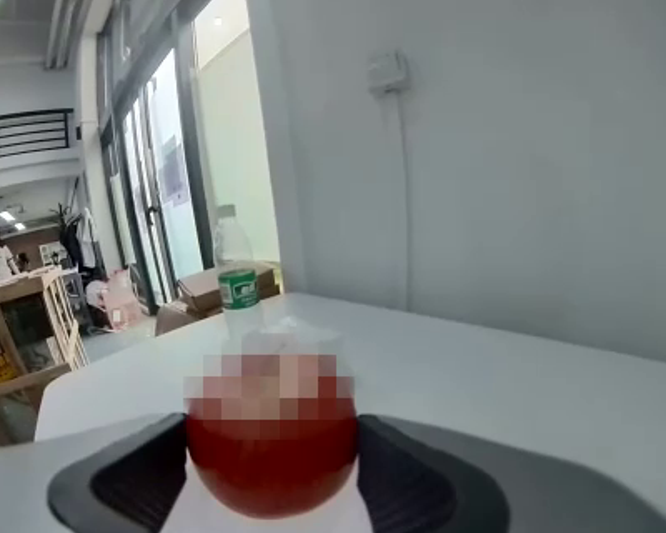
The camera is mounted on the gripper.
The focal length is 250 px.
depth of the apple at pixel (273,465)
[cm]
Roughly 6.2 centimetres.
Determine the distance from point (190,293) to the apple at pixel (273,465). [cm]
Roughly 61.0 centimetres.
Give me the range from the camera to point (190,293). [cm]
Roughly 56.6 centimetres.
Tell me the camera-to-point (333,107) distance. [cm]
Roughly 56.8 centimetres.
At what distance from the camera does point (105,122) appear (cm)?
Roughly 216.0 centimetres.
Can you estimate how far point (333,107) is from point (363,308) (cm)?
Roughly 47.5 centimetres.
